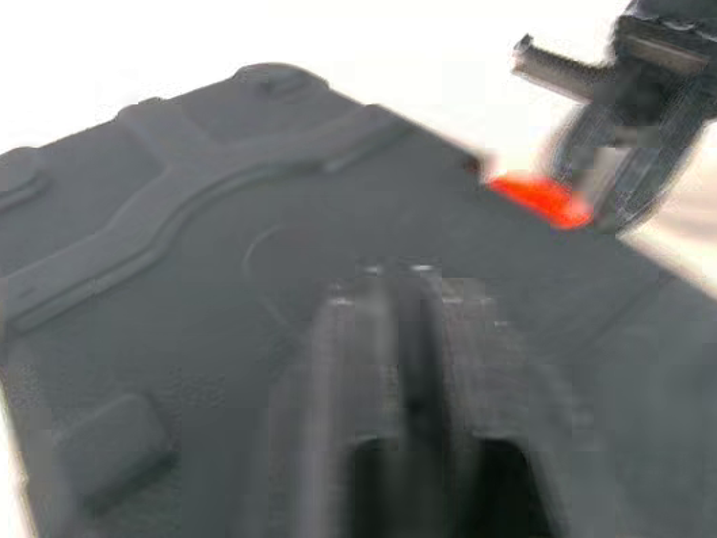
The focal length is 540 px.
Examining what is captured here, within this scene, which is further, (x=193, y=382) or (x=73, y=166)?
(x=73, y=166)

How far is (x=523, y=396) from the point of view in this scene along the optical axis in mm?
64

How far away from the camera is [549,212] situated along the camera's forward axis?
0.140 m

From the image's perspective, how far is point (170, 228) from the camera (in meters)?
0.140

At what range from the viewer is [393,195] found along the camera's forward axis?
0.144 metres

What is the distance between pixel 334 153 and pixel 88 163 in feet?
0.251

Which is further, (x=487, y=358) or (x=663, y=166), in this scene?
(x=663, y=166)

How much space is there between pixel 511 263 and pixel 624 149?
72 millimetres

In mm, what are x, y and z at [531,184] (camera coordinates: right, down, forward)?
(48, -23, 147)

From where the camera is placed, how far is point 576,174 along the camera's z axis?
6.60 inches

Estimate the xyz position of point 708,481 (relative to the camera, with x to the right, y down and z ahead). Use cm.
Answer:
(6.4, 3.9, 9.8)

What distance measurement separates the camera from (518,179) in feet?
0.489

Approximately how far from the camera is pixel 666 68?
0.540 ft

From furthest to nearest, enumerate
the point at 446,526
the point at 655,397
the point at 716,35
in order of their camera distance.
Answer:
the point at 716,35 → the point at 655,397 → the point at 446,526

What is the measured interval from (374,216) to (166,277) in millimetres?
54

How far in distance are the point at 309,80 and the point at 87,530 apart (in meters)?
0.145

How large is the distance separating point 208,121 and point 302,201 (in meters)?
0.051

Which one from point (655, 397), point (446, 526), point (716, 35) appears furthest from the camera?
point (716, 35)

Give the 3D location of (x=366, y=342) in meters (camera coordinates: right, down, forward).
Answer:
(0.001, 0.009, 0.068)

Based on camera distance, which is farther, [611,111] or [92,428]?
[611,111]

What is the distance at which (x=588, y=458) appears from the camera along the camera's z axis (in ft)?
0.192

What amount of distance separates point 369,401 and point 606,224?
0.406ft

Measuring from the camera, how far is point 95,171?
159mm
